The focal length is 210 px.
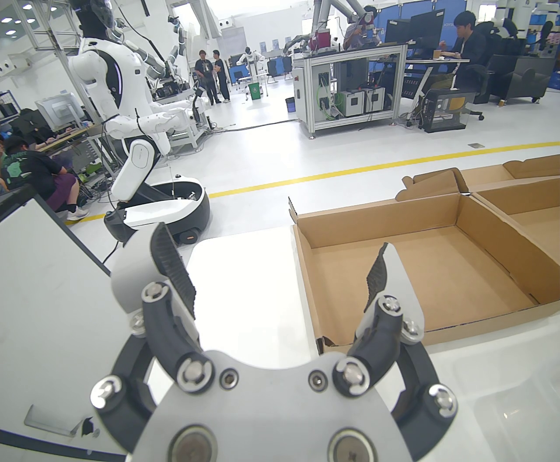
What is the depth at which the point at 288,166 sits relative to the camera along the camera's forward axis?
235.7cm

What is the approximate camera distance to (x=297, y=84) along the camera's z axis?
2.864 meters

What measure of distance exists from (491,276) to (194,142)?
3.828 metres

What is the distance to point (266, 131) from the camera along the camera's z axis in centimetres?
345.9

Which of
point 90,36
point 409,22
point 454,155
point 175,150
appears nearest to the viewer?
point 90,36

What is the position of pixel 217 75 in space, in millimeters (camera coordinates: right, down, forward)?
(-1522, -4291, 5509)

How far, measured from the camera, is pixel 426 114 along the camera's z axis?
2.442m

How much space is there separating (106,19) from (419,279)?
1704 millimetres

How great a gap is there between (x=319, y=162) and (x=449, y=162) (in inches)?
48.62

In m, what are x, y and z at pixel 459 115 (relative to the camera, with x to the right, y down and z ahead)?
(2.243, -1.431, 2.351)

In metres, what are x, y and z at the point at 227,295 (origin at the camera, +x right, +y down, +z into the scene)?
(-0.082, 0.111, 0.373)

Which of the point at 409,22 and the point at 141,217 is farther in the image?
the point at 409,22

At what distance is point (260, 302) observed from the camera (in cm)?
35.4

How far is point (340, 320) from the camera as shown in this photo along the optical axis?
0.297m

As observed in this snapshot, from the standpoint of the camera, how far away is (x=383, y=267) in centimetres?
10.0

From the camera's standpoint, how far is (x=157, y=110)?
1.284m

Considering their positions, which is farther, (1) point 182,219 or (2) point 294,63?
(2) point 294,63

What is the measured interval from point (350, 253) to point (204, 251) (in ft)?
1.003

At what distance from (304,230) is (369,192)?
5.167 feet

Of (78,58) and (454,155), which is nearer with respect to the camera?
(78,58)

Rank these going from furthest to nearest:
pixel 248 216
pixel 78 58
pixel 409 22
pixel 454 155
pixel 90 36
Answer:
pixel 409 22 → pixel 454 155 → pixel 248 216 → pixel 90 36 → pixel 78 58

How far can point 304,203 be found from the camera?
179.5 centimetres

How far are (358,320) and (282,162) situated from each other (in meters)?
2.362
